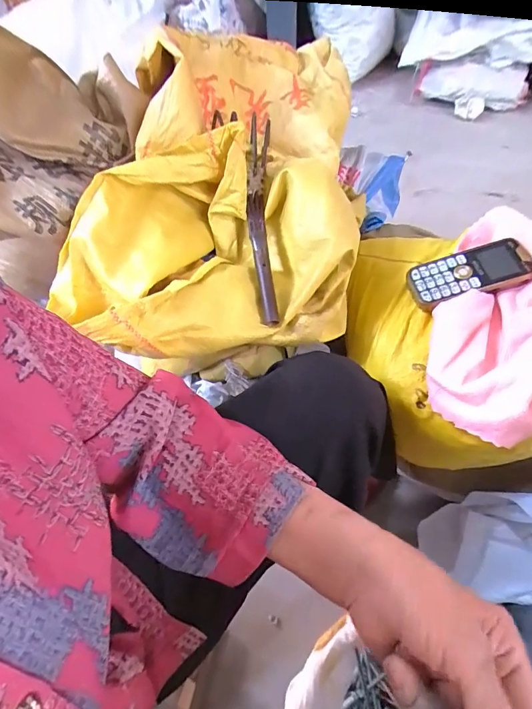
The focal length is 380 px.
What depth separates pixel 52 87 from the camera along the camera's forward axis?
53.3 cm

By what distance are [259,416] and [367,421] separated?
4.36 inches

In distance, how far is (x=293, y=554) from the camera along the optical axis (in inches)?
10.53

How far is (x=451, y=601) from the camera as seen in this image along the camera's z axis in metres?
0.216

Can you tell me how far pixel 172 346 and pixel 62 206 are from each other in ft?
0.780

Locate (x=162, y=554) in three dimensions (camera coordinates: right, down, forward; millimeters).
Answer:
(-85, 165, 316)

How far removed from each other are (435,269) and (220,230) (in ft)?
0.852

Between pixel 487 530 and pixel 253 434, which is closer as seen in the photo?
pixel 253 434

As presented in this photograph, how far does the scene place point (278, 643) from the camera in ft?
2.085

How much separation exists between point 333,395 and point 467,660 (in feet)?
0.719

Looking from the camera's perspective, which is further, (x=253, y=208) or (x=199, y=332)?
(x=253, y=208)

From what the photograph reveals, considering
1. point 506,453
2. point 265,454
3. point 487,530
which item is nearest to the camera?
point 265,454

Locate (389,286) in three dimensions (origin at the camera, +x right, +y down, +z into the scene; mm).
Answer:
(164, -90, 513)

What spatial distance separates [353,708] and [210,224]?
67.3 centimetres

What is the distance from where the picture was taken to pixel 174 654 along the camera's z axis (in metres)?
0.339

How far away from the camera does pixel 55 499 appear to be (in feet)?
0.793

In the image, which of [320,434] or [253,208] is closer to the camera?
[320,434]

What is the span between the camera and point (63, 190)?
47.1 cm

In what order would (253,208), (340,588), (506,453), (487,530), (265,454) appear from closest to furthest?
(340,588) < (265,454) < (506,453) < (253,208) < (487,530)

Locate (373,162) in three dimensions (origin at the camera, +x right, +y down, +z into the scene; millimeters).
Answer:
(210, -378, 756)

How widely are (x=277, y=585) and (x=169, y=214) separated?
63.5 centimetres

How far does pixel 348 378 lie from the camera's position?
14.64 inches

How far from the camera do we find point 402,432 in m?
0.462
